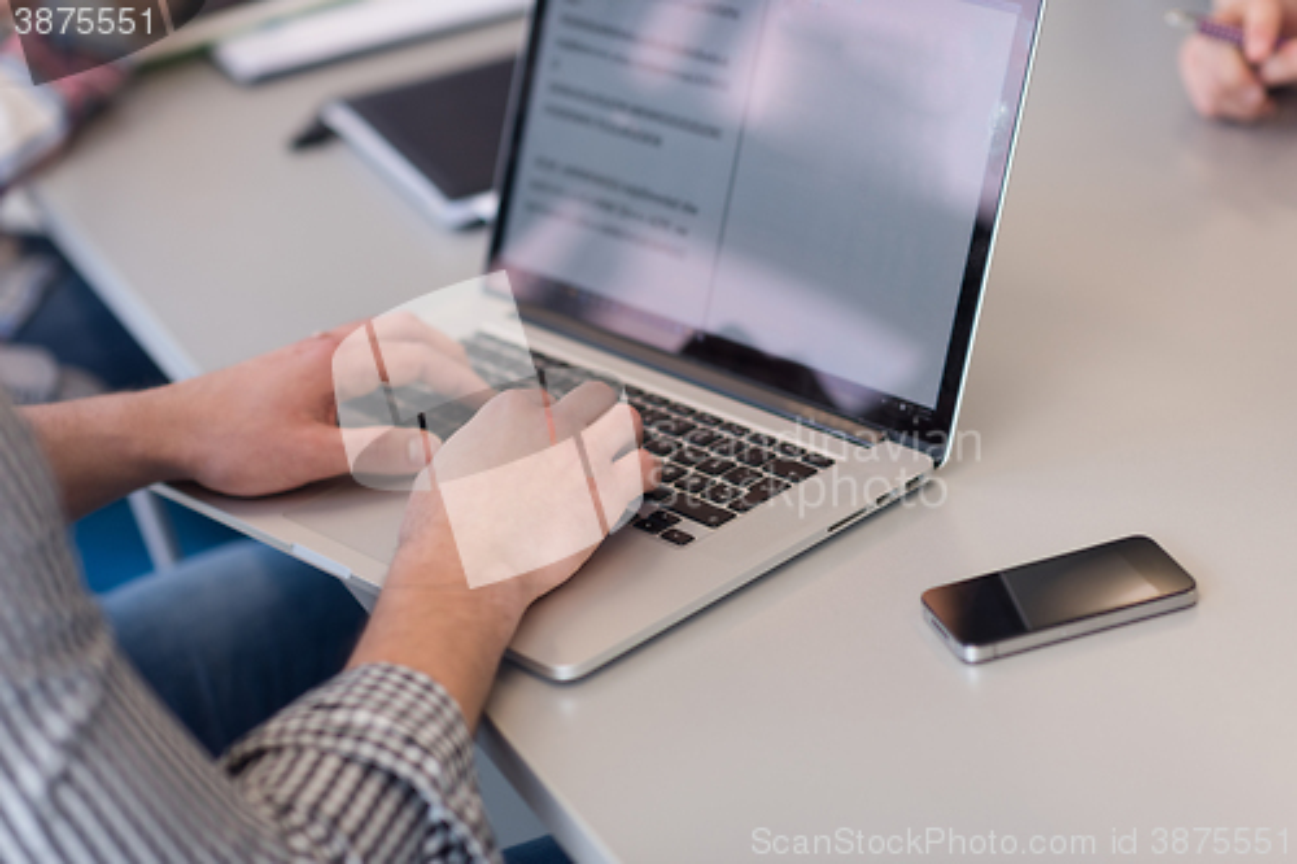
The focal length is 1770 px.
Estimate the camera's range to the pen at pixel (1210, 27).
About 44.2 in.
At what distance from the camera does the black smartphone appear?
About 29.8 in.
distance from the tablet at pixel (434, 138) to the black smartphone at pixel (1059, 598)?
About 24.2 in.
